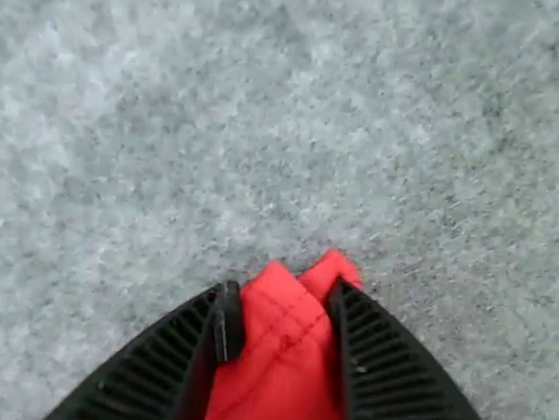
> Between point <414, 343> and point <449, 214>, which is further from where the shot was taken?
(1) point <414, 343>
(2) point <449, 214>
2
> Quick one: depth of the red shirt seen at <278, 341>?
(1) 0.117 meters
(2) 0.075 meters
1
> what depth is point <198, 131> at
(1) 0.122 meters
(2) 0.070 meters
1
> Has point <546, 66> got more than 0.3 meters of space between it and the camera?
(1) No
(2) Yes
1
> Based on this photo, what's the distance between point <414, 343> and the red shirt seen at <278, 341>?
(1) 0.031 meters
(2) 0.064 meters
1
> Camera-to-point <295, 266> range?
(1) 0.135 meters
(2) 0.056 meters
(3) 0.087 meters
1
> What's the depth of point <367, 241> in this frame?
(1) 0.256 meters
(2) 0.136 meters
2
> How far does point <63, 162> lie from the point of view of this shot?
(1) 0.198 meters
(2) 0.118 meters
2
